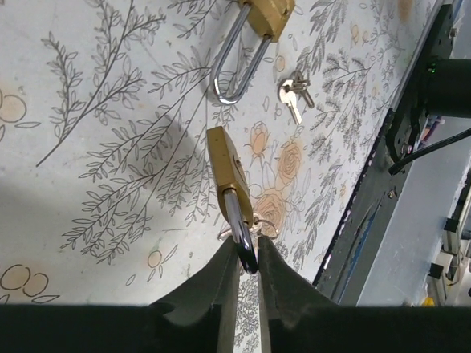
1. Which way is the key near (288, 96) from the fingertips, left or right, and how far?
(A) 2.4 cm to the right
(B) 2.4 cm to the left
(A) 2.4 cm to the right
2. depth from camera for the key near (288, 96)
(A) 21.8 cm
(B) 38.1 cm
(A) 21.8 cm
